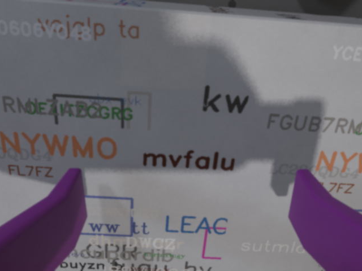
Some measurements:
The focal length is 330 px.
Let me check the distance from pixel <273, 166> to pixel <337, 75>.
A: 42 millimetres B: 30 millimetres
A: 42 millimetres
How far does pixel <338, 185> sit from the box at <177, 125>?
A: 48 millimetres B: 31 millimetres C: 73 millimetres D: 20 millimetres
C: 73 millimetres
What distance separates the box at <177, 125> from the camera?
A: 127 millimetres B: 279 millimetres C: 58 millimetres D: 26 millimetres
A: 127 millimetres
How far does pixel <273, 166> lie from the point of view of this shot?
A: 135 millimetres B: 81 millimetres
A: 135 millimetres
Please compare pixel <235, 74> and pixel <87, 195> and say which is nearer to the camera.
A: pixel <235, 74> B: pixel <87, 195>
A: pixel <235, 74>
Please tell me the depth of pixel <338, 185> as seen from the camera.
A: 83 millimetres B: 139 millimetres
B: 139 millimetres
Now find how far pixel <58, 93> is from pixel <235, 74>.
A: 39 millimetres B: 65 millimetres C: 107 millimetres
B: 65 millimetres
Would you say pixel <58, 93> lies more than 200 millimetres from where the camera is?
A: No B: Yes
A: No
